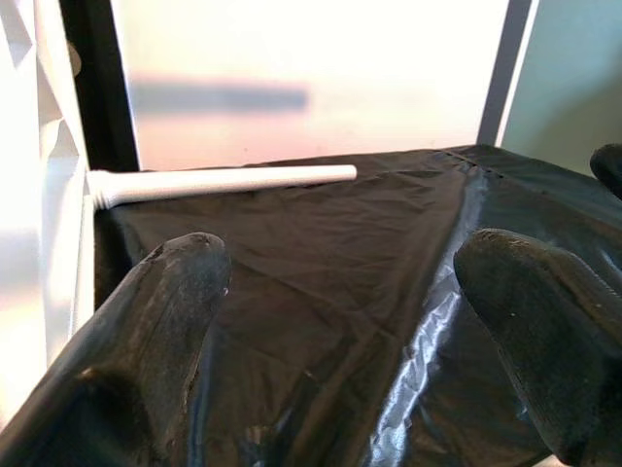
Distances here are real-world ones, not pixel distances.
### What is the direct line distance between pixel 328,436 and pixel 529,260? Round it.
It comes to 7 inches.

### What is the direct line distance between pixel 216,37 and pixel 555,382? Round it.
It comes to 28 inches.

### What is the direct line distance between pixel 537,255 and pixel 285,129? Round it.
It comes to 28 inches.

